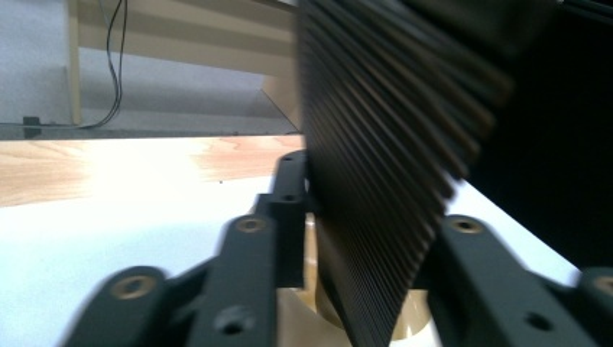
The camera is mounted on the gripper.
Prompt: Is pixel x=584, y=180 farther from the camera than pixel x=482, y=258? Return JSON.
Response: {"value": true}

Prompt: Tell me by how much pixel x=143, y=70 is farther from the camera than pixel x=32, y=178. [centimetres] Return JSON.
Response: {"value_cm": 161.5}

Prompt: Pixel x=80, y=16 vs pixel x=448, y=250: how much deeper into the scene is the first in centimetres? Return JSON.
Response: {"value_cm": 102.0}

